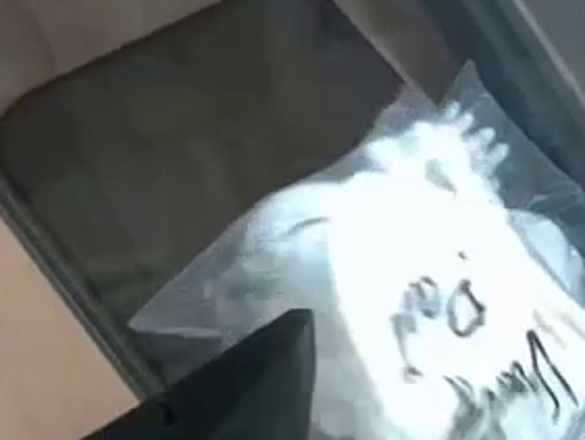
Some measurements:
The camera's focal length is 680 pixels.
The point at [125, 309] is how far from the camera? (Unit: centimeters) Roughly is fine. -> Along the camera's viewing axis, the point at [125, 309] is 19 cm out.
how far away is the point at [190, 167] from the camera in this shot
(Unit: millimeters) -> The point at [190, 167] sits 213 mm from the camera.
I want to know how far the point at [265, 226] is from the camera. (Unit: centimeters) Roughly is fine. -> The range from the camera to the point at [265, 226] is 15 cm.
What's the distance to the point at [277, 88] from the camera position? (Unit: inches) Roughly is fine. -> The distance from the camera to the point at [277, 88] is 9 in.
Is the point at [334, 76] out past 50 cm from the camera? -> no
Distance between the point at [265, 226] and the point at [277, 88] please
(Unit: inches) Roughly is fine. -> A straight line from the point at [265, 226] to the point at [277, 88] would be 4 in long.
